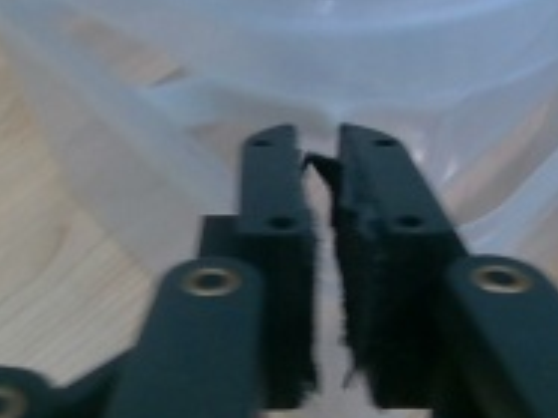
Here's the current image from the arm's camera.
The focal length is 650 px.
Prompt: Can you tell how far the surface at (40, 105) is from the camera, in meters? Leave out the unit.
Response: 0.277

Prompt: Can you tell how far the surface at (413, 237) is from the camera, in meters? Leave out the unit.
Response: 0.083

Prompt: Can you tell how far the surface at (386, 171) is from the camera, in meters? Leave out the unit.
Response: 0.100

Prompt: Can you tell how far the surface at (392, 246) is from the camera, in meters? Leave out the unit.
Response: 0.083

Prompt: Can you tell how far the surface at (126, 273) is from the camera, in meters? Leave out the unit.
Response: 0.233

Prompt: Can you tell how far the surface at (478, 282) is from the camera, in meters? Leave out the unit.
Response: 0.077

